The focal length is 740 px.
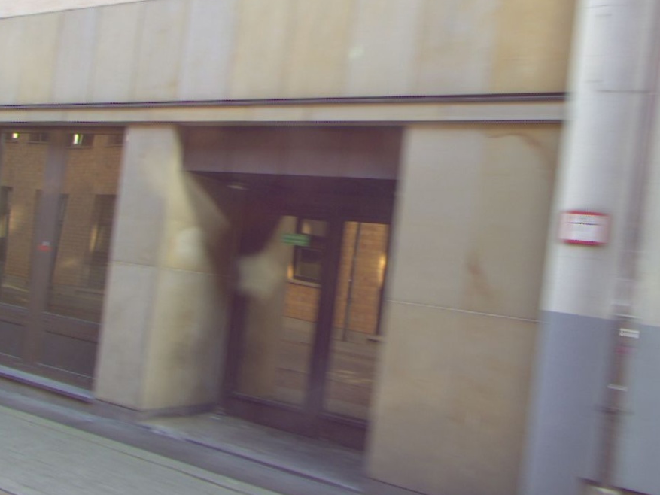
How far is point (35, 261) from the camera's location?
843cm

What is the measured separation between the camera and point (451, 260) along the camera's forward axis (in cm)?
525

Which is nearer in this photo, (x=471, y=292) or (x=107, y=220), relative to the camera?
(x=471, y=292)

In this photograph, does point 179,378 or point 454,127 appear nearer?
point 454,127

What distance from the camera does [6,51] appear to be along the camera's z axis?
27.6 feet

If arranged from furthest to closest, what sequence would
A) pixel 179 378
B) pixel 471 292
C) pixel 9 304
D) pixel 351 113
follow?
1. pixel 9 304
2. pixel 179 378
3. pixel 351 113
4. pixel 471 292

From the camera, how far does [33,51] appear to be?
26.7 ft

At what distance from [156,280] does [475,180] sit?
3164 millimetres

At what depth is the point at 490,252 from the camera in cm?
512

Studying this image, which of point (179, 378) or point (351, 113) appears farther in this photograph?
point (179, 378)

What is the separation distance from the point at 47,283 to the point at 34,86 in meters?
2.05

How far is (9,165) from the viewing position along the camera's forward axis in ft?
29.0

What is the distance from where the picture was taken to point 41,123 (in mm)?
7889

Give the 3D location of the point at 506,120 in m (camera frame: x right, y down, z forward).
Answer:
(1.21, -0.83, 5.10)

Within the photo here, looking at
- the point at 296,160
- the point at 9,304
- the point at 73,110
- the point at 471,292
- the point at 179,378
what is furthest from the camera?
the point at 9,304

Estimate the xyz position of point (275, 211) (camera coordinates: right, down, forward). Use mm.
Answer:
(-551, -347, 7536)

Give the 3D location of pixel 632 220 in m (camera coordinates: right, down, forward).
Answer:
(1.90, -0.16, 4.64)

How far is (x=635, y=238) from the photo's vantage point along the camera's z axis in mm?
4466

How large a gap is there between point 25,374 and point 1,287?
1447mm

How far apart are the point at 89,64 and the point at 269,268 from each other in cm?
270

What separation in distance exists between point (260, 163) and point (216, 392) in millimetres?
2482

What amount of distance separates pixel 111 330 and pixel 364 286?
558 inches

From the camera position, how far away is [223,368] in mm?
7695
